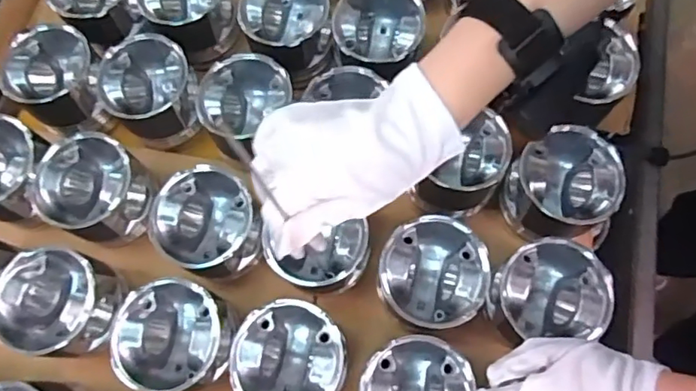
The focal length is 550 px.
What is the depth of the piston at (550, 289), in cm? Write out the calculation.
Opposite edges: (487, 297), (615, 297)
Real span ≈ 11.4 cm
Span in pixels = 615 − 487 = 128 px
Depth = focal length × real span ÷ span in pixels = 550 × 11.4 ÷ 128 = 49.0 cm
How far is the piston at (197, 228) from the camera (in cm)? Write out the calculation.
Opposite edges: (204, 163), (204, 277)
Real span ≈ 10.8 cm
Span in pixels = 277 − 163 = 114 px
Depth = focal length × real span ÷ span in pixels = 550 × 10.8 ÷ 114 = 52.1 cm
